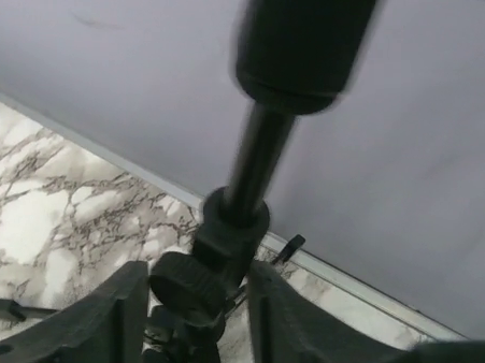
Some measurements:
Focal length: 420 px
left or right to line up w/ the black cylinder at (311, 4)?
Going by the photo, right.
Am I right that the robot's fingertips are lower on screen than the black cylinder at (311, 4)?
Yes.
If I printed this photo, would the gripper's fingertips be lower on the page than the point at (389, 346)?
No.
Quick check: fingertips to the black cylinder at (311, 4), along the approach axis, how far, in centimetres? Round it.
About 3 centimetres along the axis.
